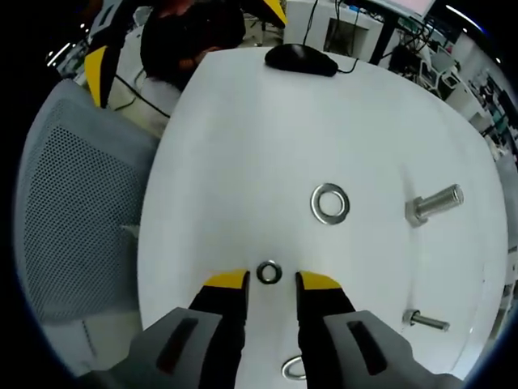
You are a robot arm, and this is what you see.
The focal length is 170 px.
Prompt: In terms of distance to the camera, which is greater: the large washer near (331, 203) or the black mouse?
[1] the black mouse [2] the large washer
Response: [1]

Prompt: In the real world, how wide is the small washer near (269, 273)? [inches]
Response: 0.7 in.

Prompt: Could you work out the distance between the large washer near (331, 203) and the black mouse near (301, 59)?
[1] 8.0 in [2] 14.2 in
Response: [1]

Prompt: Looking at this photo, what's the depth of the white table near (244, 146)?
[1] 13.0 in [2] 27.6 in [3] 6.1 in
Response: [3]

